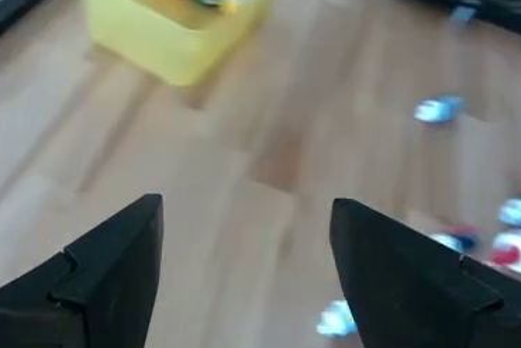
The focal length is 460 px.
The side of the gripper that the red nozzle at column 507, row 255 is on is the right.
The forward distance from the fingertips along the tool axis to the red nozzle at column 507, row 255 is 0.180 m.
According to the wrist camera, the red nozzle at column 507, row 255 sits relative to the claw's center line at 0.132 m down.
